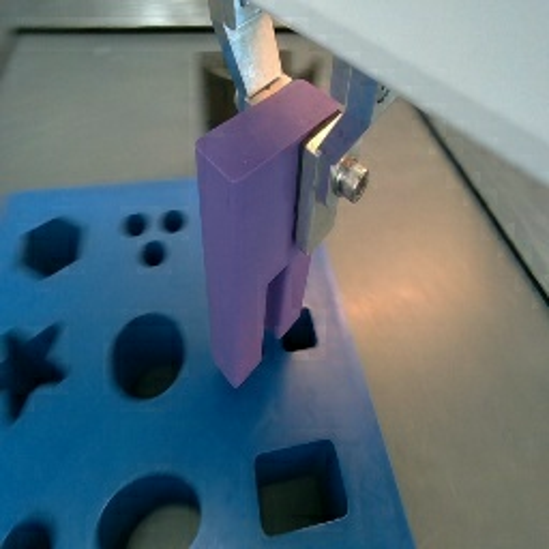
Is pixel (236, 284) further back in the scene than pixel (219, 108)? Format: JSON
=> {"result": false}
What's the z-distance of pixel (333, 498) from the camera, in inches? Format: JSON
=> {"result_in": 7.3}
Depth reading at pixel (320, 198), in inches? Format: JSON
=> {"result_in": 4.9}
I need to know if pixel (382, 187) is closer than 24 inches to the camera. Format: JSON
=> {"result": true}
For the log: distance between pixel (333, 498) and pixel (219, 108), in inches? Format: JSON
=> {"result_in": 11.5}
